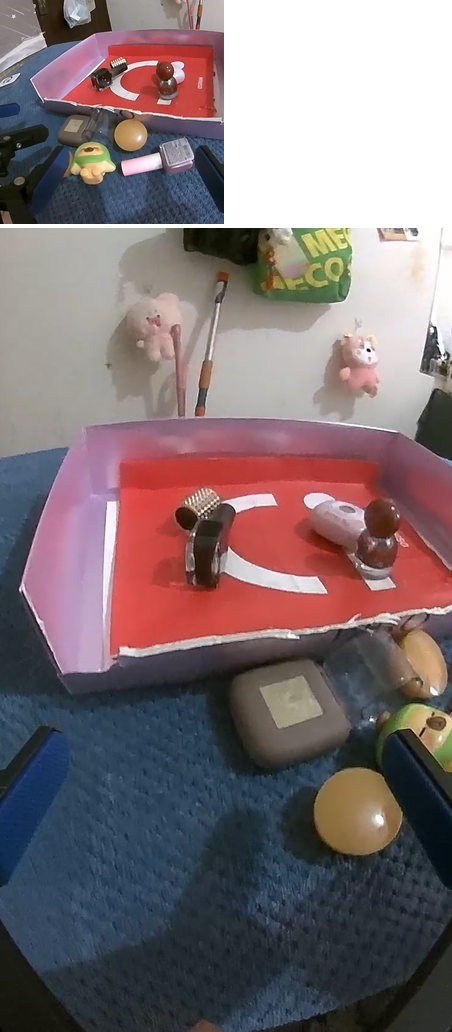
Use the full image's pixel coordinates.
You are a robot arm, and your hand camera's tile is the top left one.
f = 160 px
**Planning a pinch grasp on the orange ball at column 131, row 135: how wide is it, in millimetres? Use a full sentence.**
The width across the orange ball at column 131, row 135 works out to 38 millimetres.

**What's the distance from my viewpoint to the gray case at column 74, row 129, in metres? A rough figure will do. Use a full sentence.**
The gray case at column 74, row 129 is at a depth of 0.21 metres.

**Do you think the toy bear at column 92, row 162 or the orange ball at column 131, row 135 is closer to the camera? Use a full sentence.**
Looking at the toy bear at column 92, row 162 and the orange ball at column 131, row 135, what sits nearer the lens is the toy bear.

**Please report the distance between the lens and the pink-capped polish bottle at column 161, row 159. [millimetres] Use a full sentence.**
The pink-capped polish bottle at column 161, row 159 appears at a camera distance of 157 millimetres.

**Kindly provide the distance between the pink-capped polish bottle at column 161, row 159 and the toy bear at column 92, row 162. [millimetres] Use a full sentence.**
The distance of the pink-capped polish bottle at column 161, row 159 from the toy bear at column 92, row 162 is about 69 millimetres.

